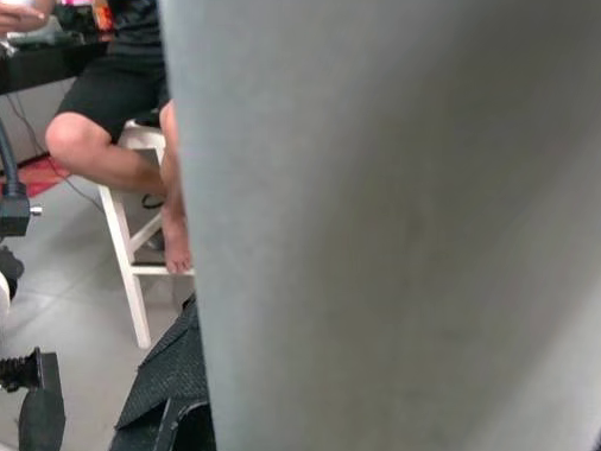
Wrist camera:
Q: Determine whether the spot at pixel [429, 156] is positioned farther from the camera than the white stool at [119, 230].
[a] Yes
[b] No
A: b
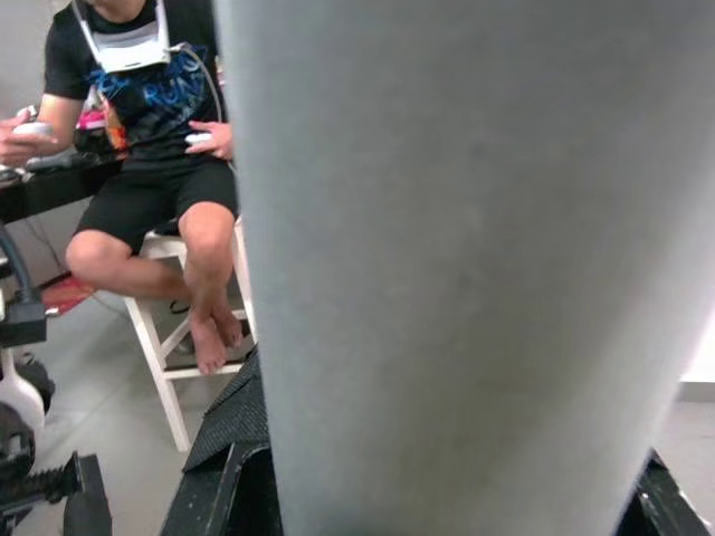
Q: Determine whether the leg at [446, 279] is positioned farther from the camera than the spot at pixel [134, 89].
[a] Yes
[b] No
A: b
